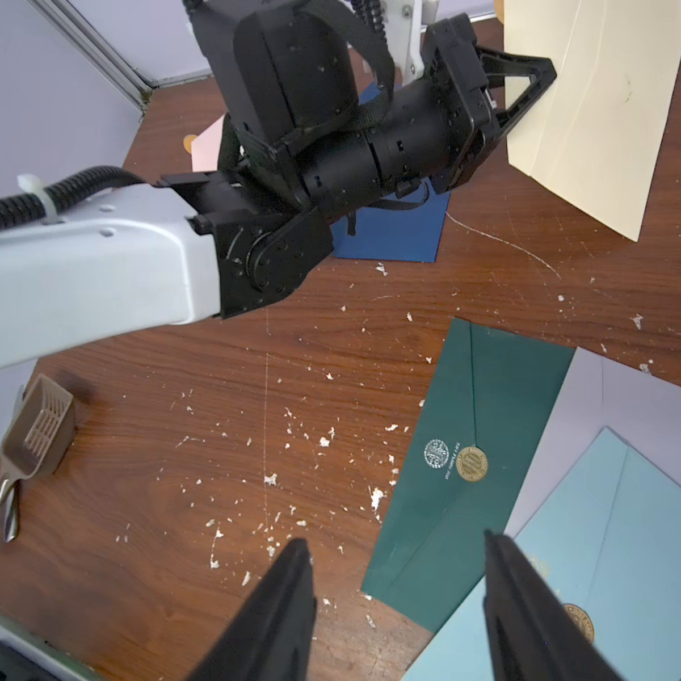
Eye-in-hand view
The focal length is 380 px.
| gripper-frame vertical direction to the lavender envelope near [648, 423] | down |
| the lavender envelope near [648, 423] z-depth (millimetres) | 287 |
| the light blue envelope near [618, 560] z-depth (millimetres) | 259 |
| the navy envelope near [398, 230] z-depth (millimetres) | 438 |
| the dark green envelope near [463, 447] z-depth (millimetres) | 324 |
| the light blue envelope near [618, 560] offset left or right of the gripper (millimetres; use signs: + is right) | +160 |
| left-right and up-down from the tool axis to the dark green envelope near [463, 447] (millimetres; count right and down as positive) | (+68, +133) |
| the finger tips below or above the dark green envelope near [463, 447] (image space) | below |
